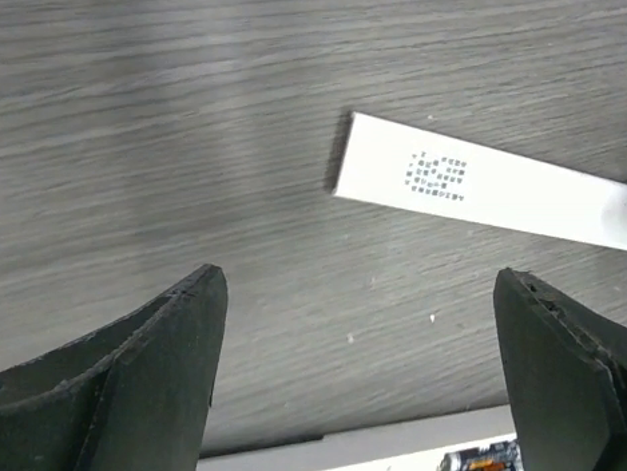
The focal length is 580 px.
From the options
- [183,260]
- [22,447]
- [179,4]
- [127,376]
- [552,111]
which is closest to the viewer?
[22,447]

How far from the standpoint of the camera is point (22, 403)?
67mm

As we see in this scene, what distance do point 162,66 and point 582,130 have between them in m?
0.163

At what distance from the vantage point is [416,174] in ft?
0.660

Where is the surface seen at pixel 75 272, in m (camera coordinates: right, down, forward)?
(-0.069, 0.011, 0.179)

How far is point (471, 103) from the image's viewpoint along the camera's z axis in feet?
0.671

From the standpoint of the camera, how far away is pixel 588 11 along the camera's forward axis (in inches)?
8.25

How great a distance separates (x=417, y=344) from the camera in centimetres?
22.7

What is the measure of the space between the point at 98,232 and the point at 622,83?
8.13 inches

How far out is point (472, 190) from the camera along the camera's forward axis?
0.211 meters

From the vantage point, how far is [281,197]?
0.630 ft

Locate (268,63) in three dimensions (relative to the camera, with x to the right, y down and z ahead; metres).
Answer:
(-0.014, -0.053, 0.178)

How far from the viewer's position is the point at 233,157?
183mm

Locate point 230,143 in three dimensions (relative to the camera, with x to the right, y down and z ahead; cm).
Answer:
(-2.5, -2.9, 18.2)

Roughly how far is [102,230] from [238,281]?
4.5 centimetres

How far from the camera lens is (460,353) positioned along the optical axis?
236 millimetres

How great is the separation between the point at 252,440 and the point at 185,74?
5.09 inches

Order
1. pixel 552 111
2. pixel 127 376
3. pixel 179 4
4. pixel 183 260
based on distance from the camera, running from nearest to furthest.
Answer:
pixel 127 376
pixel 179 4
pixel 183 260
pixel 552 111

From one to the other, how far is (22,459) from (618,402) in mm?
73

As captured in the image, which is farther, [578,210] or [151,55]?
[578,210]

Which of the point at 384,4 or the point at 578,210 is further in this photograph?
the point at 578,210

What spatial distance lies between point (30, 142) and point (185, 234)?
0.049m

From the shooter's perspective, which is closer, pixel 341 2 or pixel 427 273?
pixel 341 2
